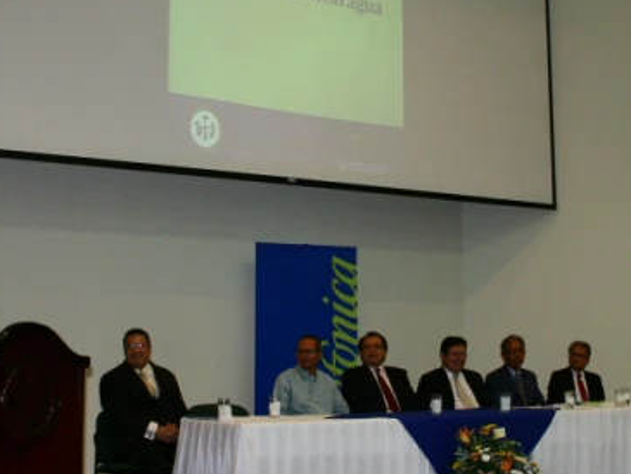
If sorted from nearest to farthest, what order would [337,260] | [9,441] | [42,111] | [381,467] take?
1. [9,441]
2. [381,467]
3. [42,111]
4. [337,260]

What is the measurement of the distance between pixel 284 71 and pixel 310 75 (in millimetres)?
212

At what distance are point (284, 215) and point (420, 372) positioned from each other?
6.11ft

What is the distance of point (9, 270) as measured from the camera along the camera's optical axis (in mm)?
7058

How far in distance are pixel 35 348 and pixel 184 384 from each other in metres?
4.63

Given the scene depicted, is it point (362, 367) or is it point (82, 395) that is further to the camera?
point (362, 367)

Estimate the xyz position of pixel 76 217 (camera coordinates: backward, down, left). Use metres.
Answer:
(-7.32, -0.14, 1.65)

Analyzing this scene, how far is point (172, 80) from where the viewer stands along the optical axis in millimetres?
6821

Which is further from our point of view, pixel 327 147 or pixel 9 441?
pixel 327 147

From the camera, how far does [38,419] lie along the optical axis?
9.92 ft

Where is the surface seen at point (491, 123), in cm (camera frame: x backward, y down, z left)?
(-831, -91, -142)

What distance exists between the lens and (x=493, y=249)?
30.0 ft

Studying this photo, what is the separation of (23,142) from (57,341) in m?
3.41

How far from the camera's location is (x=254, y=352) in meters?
7.75

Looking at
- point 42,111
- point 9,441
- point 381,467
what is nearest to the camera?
point 9,441

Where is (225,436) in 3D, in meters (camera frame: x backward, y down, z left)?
(-4.77, 0.90, 0.40)

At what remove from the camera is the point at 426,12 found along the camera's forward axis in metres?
8.01

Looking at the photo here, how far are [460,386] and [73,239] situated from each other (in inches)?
112

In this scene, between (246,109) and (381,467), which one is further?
(246,109)

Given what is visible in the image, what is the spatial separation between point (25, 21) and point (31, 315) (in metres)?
1.97

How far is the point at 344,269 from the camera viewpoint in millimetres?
7800

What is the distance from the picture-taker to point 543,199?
8.63 metres

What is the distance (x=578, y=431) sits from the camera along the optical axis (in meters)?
5.71
